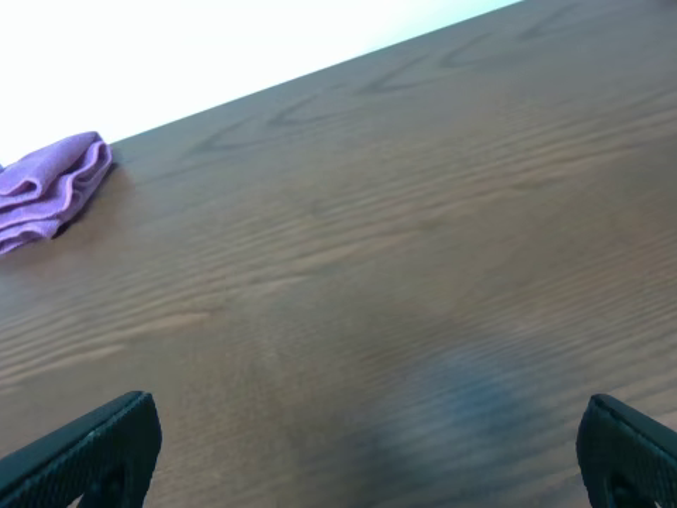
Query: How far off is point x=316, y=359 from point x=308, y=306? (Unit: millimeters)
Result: 42mm
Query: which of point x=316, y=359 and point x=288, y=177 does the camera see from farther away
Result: point x=288, y=177
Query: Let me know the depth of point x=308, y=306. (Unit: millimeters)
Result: 306mm
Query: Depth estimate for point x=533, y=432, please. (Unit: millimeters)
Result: 212mm
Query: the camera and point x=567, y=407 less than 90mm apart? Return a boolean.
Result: false
